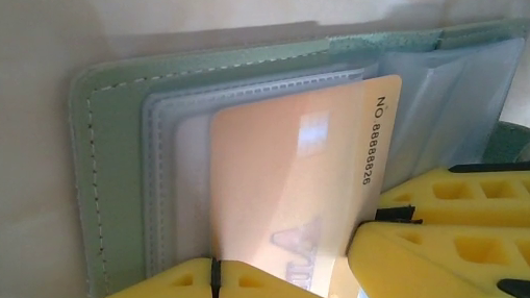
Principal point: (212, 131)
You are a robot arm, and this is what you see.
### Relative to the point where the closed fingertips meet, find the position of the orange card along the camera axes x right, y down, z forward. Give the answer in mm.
16, -23, 1

